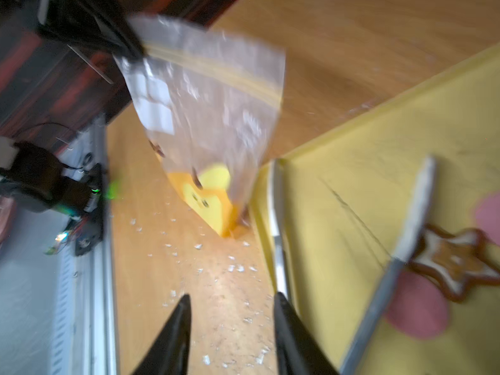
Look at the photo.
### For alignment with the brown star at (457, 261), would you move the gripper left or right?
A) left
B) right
B

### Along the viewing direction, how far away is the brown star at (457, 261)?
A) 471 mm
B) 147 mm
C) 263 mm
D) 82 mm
B

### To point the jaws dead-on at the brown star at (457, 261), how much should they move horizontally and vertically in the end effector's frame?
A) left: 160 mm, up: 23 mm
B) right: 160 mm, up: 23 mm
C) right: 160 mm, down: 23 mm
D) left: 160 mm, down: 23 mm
C

